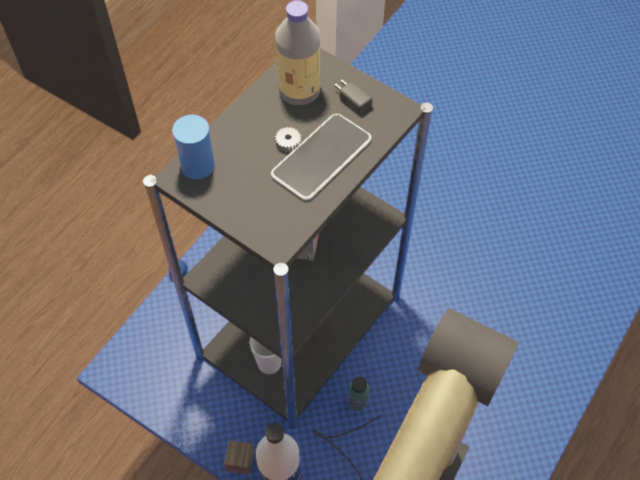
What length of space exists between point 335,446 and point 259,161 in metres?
0.684

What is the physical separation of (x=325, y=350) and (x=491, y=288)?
0.400 metres

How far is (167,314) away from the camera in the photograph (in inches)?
72.94

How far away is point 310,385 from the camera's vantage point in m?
1.749

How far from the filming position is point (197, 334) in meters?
1.699

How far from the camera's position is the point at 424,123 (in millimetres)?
1353

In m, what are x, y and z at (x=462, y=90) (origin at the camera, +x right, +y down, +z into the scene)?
(0.365, -0.383, 2.190)

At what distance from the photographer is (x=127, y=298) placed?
2.589 m

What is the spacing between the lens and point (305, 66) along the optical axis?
1.265 m

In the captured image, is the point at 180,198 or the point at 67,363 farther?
the point at 67,363

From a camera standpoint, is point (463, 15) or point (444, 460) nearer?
point (444, 460)

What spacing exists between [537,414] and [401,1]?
6.514ft

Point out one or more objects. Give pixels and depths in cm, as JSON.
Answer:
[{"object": "gear", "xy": [288, 139], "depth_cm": 129.9}, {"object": "block", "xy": [239, 457], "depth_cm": 164.0}]

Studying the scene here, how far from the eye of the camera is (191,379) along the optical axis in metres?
1.774

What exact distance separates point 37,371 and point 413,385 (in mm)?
1228

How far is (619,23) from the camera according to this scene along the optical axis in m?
2.316

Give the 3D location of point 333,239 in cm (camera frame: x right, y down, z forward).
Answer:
(2.5, -0.1, 157.0)

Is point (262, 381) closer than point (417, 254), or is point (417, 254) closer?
point (262, 381)
